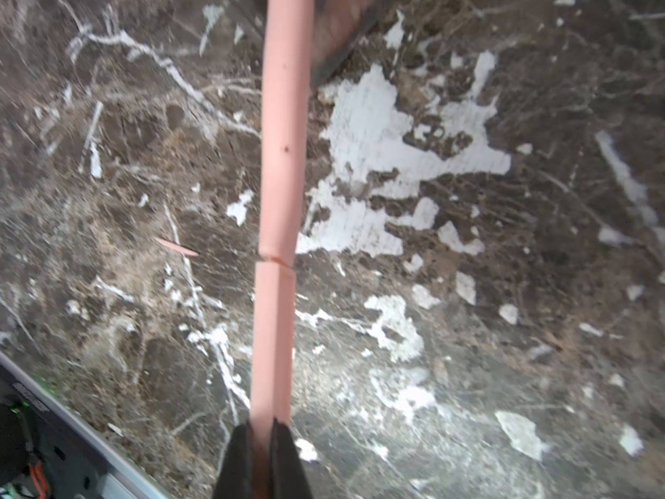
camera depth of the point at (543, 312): 19 cm
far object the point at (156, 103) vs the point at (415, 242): the point at (156, 103)
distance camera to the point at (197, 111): 23 cm
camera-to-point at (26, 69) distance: 27 cm
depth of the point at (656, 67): 18 cm
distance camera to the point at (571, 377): 19 cm
